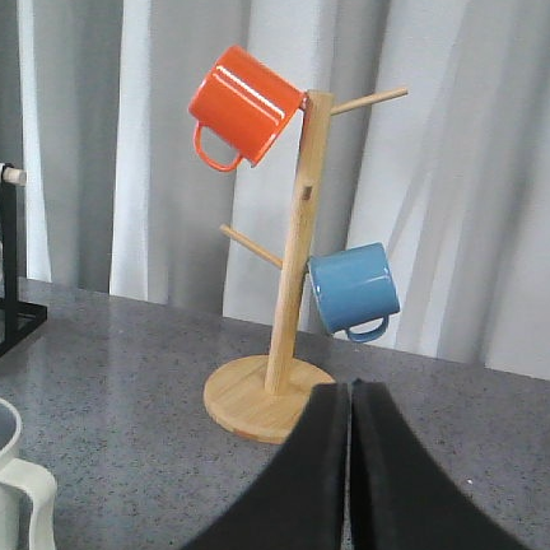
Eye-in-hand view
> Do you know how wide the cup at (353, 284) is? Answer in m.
~0.068 metres
